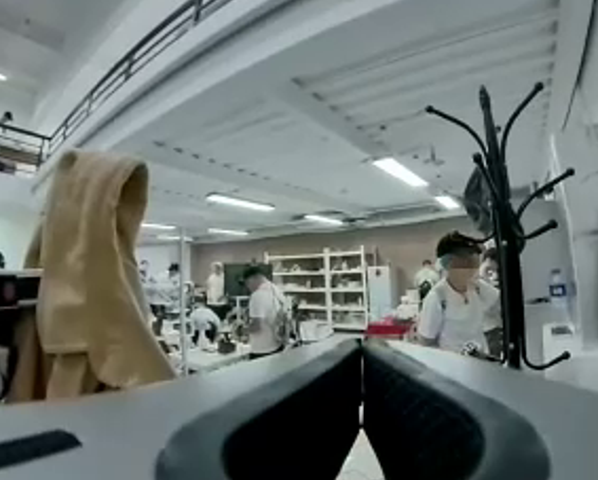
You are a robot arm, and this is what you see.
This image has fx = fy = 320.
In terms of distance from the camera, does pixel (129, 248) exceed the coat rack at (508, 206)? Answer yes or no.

no

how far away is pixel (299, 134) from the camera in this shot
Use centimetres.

305.1 centimetres

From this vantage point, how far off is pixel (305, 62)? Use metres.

1.489 metres

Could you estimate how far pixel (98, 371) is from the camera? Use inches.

9.6 inches

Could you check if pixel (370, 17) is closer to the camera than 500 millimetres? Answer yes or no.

no

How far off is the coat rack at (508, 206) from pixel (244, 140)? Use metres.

2.960 metres

